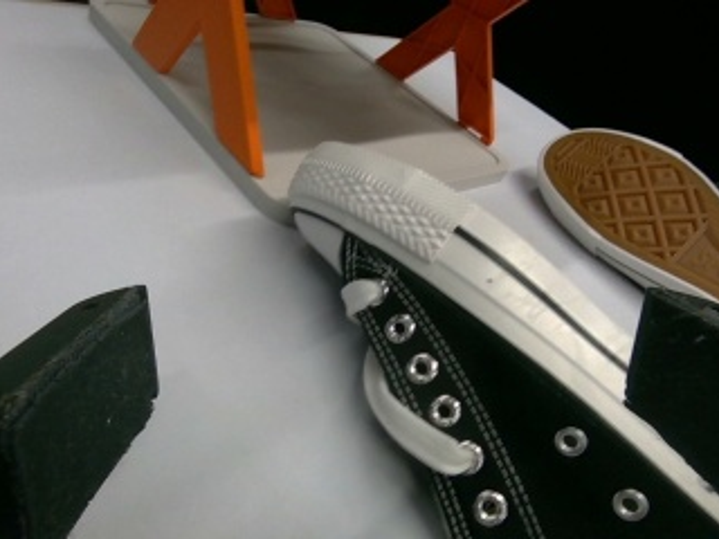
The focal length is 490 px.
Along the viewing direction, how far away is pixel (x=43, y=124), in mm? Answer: 237
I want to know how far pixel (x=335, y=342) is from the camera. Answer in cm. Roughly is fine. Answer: 20
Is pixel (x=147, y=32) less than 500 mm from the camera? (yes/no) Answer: yes
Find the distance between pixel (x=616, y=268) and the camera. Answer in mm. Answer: 345
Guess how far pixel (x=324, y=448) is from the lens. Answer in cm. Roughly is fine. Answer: 17
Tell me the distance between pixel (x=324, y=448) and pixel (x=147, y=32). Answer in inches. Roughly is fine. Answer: 10
